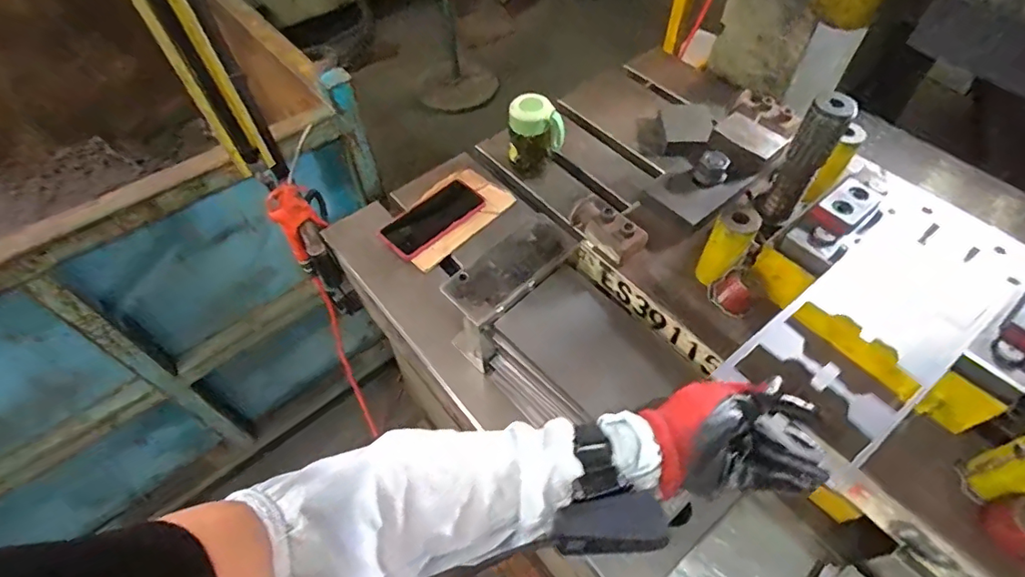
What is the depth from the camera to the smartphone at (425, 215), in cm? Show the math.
Opposite edges: (393, 246), (472, 189)
True size across the line of sight ≈ 15.2 cm
Size in the image = sqrt((472 - 393)^2 + (246 - 189)^2) = 97 px
Focal length ≈ 520 px
Depth = focal length * true size / size in the image = 520 * 15.2 / 97 = 81.5 cm
